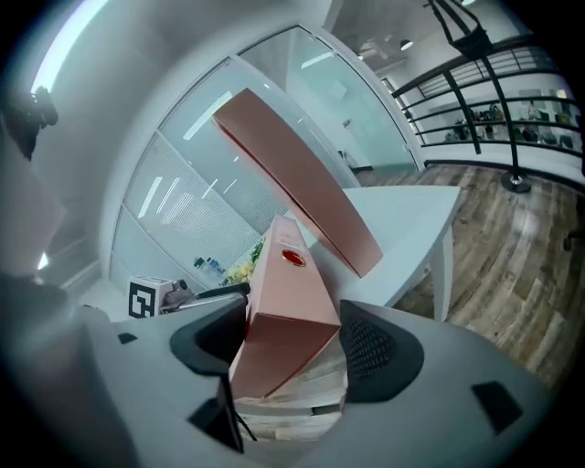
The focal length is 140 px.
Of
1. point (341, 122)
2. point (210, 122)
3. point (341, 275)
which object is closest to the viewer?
point (341, 275)

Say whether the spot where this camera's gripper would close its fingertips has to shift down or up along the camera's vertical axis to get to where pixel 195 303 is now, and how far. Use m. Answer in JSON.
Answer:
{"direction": "down", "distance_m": 0.045}

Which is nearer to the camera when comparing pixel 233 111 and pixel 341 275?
pixel 233 111

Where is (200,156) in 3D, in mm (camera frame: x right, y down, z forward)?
(-886, -754, 1114)

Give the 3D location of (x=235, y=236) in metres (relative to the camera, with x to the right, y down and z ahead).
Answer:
(-0.597, 0.033, 1.429)

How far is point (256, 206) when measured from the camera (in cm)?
134.9

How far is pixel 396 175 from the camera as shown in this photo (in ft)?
5.423

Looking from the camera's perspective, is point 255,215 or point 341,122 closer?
point 255,215

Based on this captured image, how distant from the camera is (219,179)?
3.999ft

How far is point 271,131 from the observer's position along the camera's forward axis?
138mm

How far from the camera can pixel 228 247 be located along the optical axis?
4.817 ft

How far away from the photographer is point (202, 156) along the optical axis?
1.117m

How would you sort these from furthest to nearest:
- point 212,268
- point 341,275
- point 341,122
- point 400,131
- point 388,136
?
point 341,122, point 388,136, point 400,131, point 212,268, point 341,275

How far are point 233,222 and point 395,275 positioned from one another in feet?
4.694

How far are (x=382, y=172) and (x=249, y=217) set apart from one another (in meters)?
2.277

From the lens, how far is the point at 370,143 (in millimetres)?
1746

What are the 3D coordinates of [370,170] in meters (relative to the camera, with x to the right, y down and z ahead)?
(1.603, -1.259, 2.398)

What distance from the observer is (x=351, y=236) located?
193 mm

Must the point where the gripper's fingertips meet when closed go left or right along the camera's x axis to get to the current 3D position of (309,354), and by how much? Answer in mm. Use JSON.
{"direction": "right", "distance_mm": 20}

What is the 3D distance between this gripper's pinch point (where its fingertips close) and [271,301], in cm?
3.1

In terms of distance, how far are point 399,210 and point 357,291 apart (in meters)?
0.197

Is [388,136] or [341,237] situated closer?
[341,237]

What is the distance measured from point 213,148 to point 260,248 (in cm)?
119.5

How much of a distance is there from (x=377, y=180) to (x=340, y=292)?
2.390 m

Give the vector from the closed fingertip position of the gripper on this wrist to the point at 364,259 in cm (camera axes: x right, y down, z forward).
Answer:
(12.7, -1.1, 10.1)

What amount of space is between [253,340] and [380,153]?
8.318 feet

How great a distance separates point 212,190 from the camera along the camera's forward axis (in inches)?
48.99
